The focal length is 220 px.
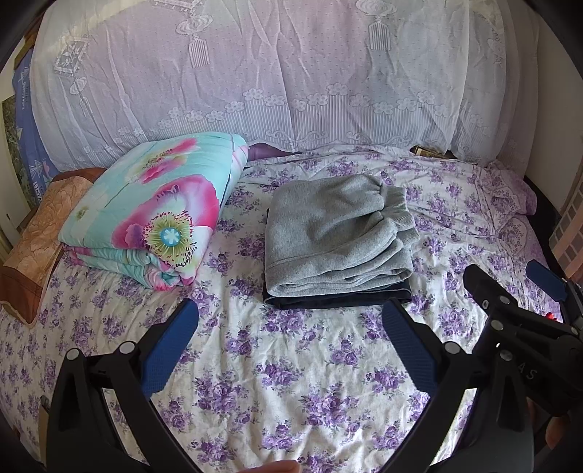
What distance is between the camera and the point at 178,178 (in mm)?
403

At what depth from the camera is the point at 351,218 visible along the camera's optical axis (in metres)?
0.337

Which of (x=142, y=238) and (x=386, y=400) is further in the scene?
(x=142, y=238)

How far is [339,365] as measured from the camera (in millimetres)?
282

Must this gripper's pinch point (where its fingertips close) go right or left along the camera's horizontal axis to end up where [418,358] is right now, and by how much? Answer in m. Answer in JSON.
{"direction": "right", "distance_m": 0.049}

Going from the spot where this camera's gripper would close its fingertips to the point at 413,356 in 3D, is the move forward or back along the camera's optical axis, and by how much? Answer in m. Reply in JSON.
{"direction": "back", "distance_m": 0.061}

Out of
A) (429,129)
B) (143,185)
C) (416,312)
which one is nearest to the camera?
(416,312)

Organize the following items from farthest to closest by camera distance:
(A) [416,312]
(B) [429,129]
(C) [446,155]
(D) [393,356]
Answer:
(C) [446,155] → (B) [429,129] → (A) [416,312] → (D) [393,356]

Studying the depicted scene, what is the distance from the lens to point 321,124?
0.531 m

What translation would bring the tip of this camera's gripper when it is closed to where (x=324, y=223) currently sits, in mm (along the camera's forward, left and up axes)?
(207, -54, 59)

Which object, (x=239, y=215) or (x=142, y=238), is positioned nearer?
(x=142, y=238)

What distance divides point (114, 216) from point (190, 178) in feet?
0.583

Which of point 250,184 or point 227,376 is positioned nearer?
point 227,376

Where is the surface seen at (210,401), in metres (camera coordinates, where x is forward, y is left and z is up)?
(0.239, 0.112, -0.231)

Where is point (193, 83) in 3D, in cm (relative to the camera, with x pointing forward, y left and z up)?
(44.8, 25.5, 41.2)

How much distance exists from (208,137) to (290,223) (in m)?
0.360

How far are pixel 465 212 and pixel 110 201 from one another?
0.895 metres

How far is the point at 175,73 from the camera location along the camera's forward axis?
414 millimetres

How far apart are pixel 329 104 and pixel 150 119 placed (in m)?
0.524

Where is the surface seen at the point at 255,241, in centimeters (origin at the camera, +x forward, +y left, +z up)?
(45.3, 6.9, -0.5)

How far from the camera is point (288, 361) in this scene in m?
0.291

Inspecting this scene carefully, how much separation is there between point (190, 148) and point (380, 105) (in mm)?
481

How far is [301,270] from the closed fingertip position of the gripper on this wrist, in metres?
0.167

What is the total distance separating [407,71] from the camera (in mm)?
365

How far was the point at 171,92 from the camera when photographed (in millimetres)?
455

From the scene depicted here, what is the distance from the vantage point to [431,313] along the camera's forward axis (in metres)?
0.330

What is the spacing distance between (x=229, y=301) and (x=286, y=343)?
0.117 m
